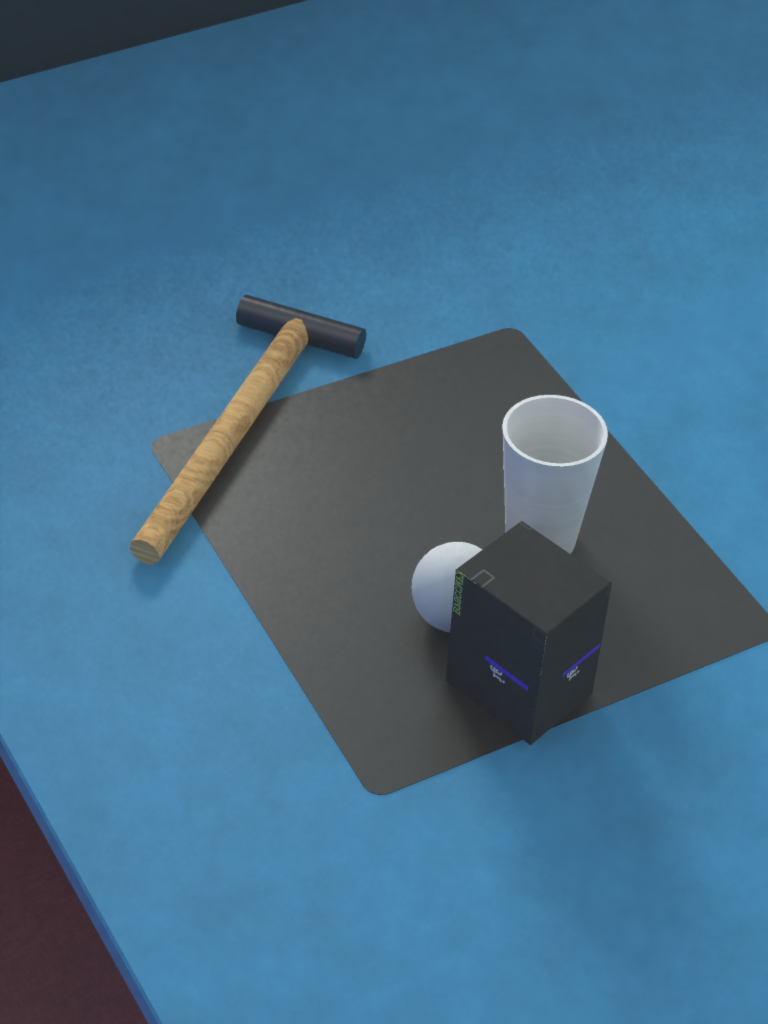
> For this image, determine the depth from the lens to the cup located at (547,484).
around 1.40 meters
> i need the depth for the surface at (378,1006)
around 1.20 meters
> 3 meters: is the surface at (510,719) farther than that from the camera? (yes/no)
no
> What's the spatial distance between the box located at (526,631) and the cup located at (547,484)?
around 0.16 meters
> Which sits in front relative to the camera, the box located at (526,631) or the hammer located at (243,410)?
the box
